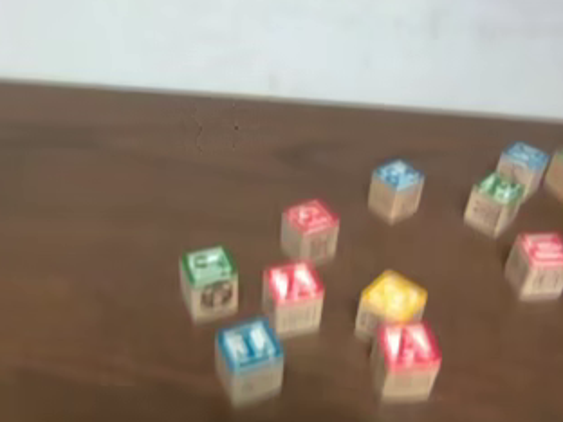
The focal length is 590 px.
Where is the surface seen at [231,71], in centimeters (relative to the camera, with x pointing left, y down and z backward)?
(4.9, -13.7, -58.7)

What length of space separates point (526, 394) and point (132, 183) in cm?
32.5

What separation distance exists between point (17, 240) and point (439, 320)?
29.9cm

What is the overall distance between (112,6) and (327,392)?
415 mm

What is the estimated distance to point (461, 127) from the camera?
573 mm

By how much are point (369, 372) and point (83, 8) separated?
16.94 inches

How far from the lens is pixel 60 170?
48.6cm

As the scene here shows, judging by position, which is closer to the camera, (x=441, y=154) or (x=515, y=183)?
(x=515, y=183)

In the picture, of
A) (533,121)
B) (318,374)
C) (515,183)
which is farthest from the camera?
(533,121)

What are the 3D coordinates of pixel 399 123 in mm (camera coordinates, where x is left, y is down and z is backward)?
(-114, -84, -574)

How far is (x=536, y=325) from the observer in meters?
0.376

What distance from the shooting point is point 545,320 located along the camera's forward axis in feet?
1.249

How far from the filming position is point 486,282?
1.332 ft

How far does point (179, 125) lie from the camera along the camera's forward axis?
1.813 ft

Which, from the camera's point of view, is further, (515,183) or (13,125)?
(13,125)

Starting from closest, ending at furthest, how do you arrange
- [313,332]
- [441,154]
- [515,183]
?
[313,332] → [515,183] → [441,154]

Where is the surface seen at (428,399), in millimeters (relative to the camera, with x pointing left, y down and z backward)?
(-83, 107, -328)

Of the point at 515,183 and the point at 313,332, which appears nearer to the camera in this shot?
the point at 313,332

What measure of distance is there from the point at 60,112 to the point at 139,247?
0.714 feet

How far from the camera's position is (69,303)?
1.221 feet

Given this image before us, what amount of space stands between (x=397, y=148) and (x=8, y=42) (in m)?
0.395

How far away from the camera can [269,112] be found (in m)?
0.579

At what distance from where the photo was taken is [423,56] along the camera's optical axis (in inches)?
22.23
